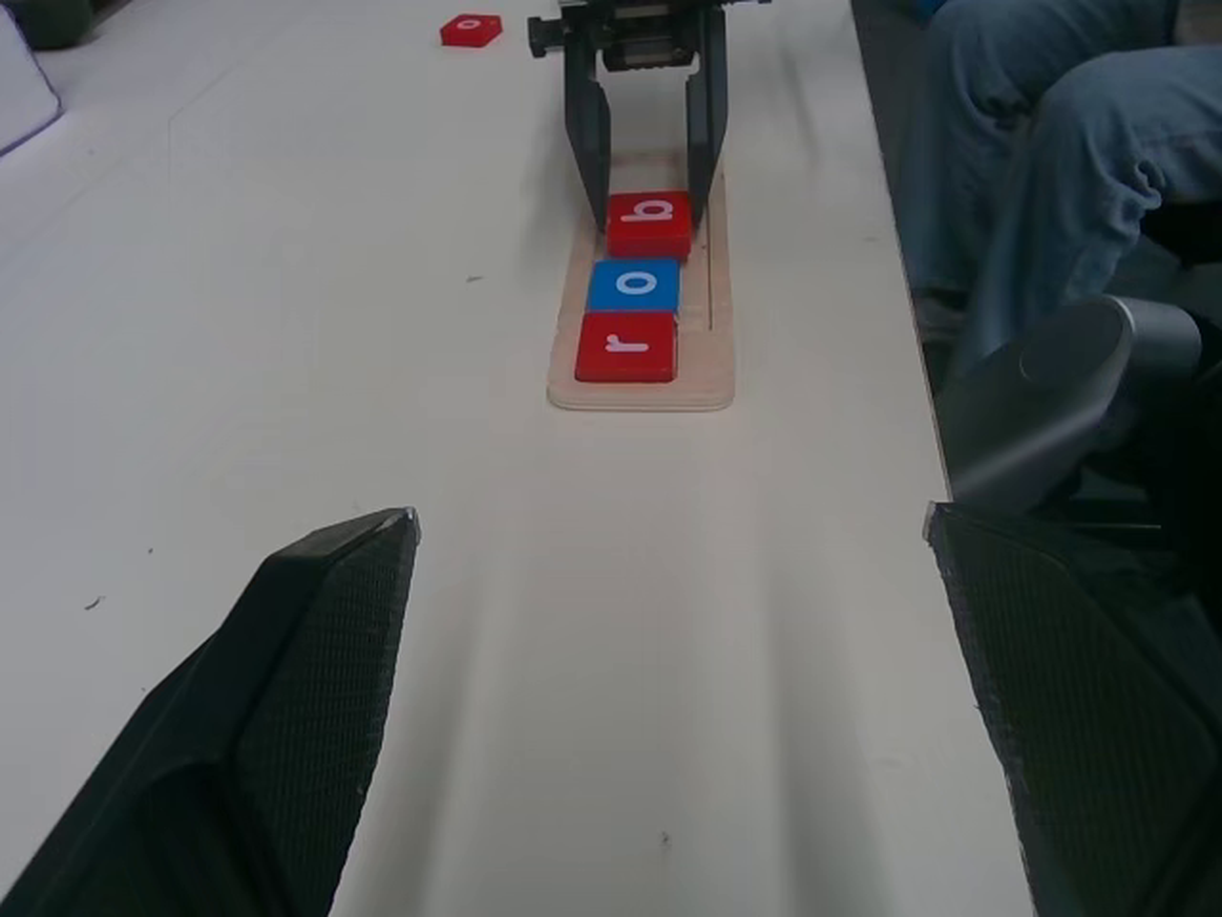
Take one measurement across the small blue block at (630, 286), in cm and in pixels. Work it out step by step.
Real size ≈ 3.0 cm
Endpoints: (590, 286), (678, 286)
Apparent size = 678 - 590 = 88 px
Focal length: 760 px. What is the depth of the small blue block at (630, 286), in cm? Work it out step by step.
Depth = focal length × real size / apparent size = 760 × 3.0 / 88 = 25.9 cm
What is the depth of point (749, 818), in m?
0.153
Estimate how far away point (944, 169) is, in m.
0.931
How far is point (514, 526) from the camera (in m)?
0.204
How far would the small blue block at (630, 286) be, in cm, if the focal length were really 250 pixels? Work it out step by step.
Depth = focal length × real size / apparent size = 250 × 3.0 / 88 = 8.5 cm
